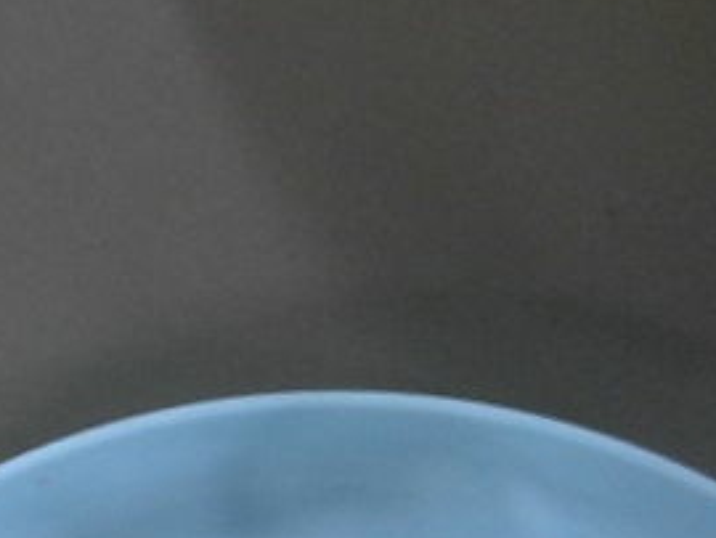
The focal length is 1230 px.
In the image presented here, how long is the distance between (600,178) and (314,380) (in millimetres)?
46

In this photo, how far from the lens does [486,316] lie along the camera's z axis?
0.162 meters

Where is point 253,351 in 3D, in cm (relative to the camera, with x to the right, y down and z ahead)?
(-1.4, 1.1, 15.9)

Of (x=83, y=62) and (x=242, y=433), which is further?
(x=83, y=62)

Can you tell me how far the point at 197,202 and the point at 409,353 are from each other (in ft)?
0.111

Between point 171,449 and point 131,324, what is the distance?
0.024 meters

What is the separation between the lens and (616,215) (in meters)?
0.165

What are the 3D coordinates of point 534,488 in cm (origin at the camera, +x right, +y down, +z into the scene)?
(2.0, 2.6, 14.5)

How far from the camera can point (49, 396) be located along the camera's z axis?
15.6cm

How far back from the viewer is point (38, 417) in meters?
0.156

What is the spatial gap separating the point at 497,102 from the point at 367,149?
18 mm

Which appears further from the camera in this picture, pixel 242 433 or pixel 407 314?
pixel 407 314

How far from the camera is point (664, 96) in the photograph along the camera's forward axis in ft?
0.550

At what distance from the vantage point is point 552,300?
0.163 m

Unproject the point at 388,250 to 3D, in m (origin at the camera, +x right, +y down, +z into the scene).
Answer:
(0.004, -0.002, 0.162)

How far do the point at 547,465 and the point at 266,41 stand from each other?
0.066 meters

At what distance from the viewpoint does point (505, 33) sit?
6.58 inches

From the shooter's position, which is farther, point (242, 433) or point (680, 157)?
point (680, 157)

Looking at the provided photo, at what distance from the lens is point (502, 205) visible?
16.4 cm

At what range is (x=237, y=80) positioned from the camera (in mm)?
163

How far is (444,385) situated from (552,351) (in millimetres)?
15
